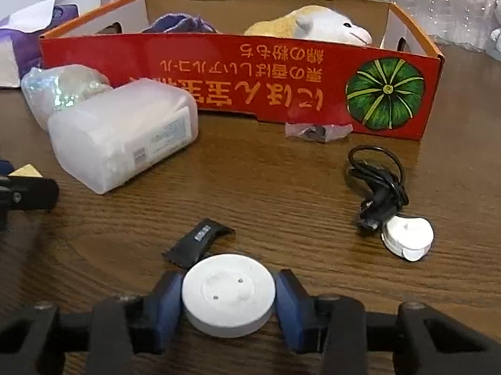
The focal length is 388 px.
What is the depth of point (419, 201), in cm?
21.9
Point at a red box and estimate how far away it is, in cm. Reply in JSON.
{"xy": [243, 74], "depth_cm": 27.2}
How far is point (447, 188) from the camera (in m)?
0.229
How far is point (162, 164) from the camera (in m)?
0.255
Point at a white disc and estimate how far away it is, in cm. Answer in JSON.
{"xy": [229, 301], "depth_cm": 14.1}
